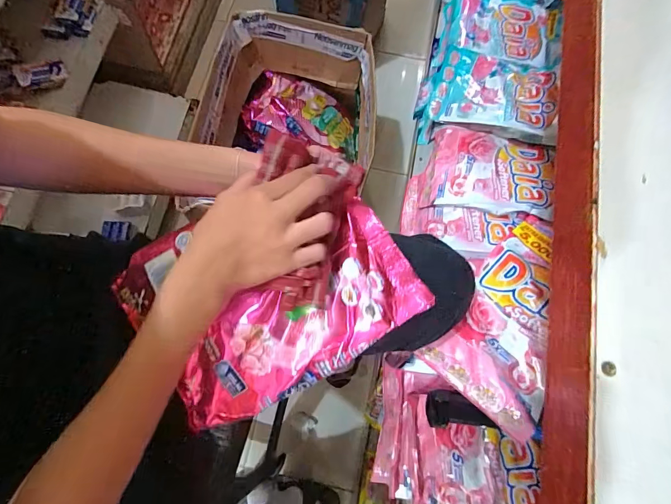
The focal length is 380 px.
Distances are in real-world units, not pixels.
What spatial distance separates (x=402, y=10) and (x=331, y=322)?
4.806 feet

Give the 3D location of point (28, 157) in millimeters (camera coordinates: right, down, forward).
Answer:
(-262, -80, 325)

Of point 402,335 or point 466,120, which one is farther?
point 466,120

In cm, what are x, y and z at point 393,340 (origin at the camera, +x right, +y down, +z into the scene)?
(6.7, 10.2, 43.9)

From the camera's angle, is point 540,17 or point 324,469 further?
point 324,469

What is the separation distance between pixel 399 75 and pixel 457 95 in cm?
69.3

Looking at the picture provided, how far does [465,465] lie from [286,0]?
1132 millimetres

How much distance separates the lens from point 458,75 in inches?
24.65

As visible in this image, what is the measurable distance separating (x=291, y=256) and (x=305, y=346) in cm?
9.1

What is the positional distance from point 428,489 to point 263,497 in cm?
39.8

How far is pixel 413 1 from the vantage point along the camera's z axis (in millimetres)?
1408

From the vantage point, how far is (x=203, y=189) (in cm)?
37.4

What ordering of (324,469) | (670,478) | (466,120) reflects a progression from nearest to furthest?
(670,478), (466,120), (324,469)

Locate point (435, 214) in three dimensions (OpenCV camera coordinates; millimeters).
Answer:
(146, -55, 559)

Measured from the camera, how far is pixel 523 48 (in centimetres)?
66.5

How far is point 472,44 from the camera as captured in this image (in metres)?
0.661

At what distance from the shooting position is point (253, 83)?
37.87 inches

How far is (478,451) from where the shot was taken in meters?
0.434

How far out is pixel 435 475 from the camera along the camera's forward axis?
0.441m

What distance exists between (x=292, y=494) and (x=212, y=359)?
23.09 inches

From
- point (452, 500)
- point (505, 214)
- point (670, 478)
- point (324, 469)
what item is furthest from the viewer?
point (324, 469)

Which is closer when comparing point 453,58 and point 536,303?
point 536,303

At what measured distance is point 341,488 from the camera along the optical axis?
87.9cm
